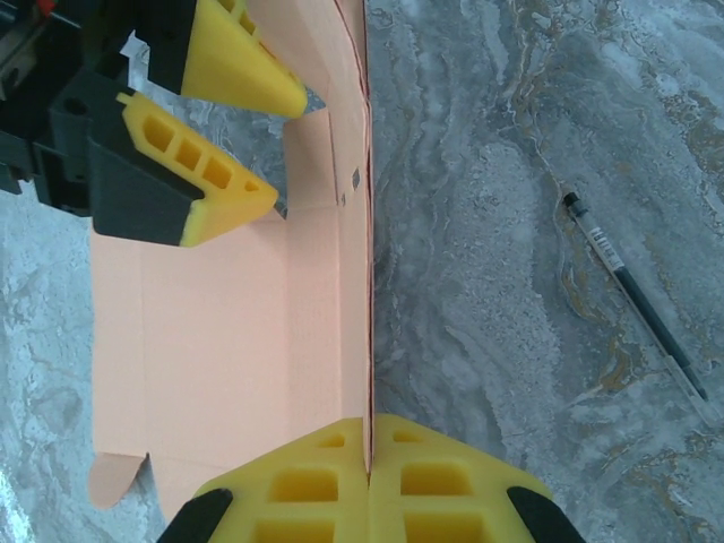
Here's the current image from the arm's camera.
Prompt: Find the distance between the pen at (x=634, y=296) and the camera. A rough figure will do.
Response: Its depth is about 25 centimetres.

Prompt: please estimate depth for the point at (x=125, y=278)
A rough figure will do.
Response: 29 centimetres from the camera.

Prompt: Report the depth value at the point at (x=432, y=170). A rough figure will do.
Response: Roughly 29 centimetres.

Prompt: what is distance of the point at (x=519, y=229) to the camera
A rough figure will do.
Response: It's about 27 centimetres away.

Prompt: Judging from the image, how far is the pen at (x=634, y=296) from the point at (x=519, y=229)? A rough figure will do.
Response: 7 centimetres

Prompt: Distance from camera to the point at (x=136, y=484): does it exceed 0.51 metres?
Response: no

